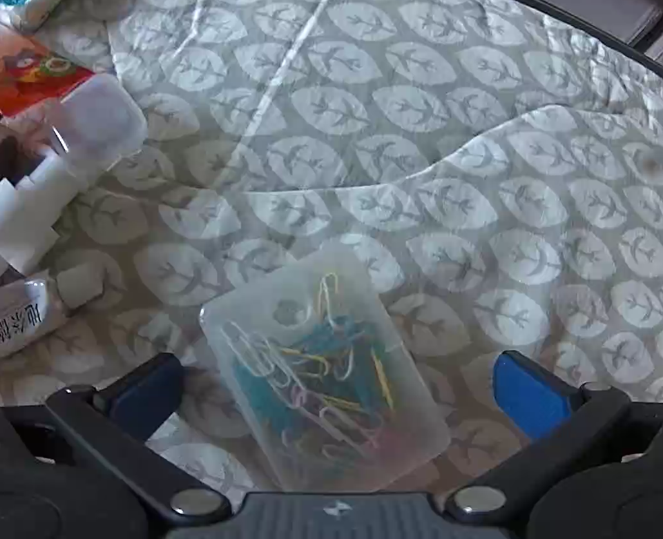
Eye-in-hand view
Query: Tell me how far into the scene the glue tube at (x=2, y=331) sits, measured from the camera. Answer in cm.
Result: That's 12 cm.
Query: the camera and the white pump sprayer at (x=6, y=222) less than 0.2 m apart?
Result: Yes.
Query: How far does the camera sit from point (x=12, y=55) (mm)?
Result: Looks like 135 mm.
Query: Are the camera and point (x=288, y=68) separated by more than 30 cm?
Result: No.
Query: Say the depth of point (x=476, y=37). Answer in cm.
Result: Around 17 cm.
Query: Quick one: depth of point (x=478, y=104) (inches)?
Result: About 7 in from the camera.
